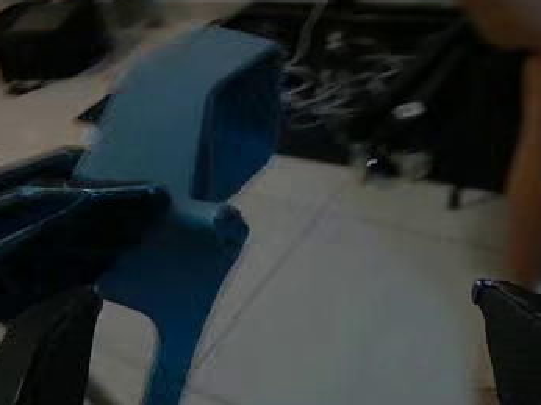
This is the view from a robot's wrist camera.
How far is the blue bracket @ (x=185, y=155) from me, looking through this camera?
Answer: Approx. 15.5cm.
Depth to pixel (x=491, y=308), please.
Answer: Approx. 10.3cm.
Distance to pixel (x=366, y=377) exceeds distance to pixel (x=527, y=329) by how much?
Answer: Approx. 92.2cm.
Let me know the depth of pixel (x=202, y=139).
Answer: Approx. 15.1cm.
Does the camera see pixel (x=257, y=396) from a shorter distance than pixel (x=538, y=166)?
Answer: No.
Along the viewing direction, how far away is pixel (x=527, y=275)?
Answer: Approx. 92.8cm.
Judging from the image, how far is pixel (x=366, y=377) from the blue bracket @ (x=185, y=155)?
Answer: Approx. 92.4cm.
